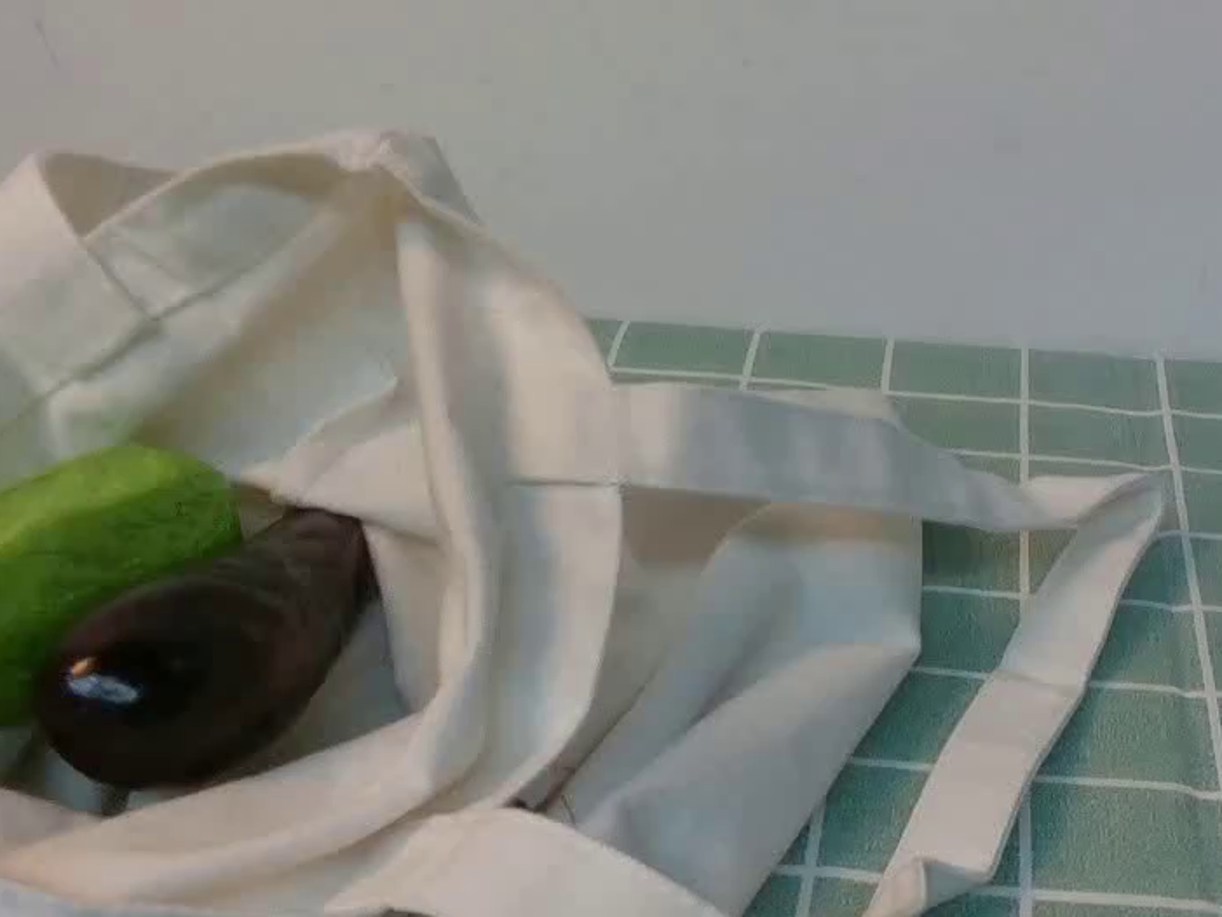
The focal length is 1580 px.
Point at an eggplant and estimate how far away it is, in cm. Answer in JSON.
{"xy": [204, 651], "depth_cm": 31.5}
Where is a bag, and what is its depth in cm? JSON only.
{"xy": [492, 576], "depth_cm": 32.6}
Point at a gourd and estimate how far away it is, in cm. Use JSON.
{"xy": [13, 576], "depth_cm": 31.9}
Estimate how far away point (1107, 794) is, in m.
0.371
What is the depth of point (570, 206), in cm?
53.3
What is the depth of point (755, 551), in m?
0.398
